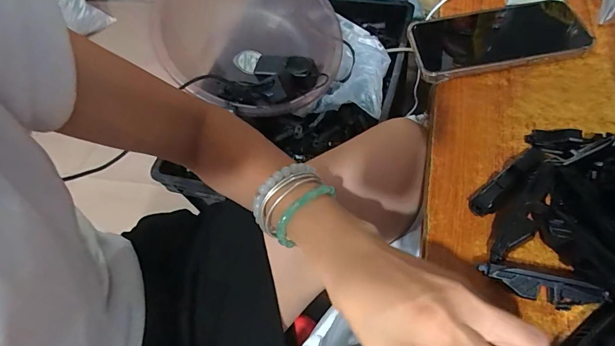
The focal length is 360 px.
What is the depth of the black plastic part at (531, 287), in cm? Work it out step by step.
Edges: (479, 265), (603, 303)
Real size ~ 8.5 cm
Size in the image = sqrt((603 - 479)**2 + (303 - 265)**2) = 130 px
Distance from the camera = focal length * real size / size in the image = 360 * 8.5 / 130 = 23.5 cm
